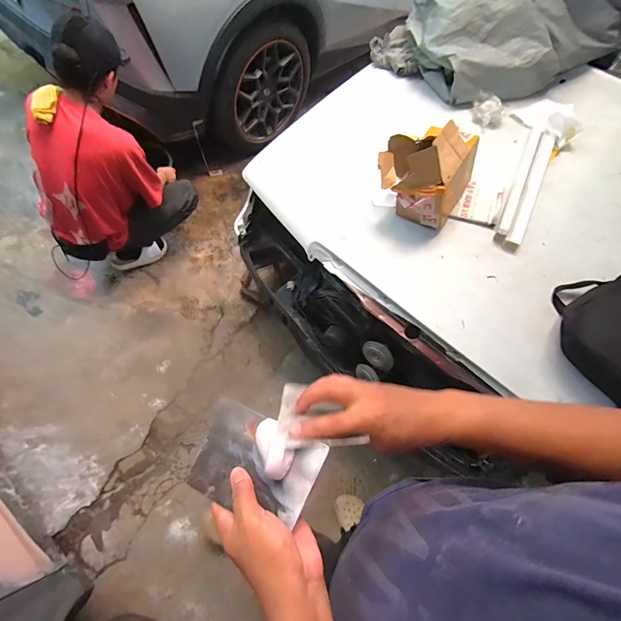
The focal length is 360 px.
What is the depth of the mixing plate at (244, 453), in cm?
38.1
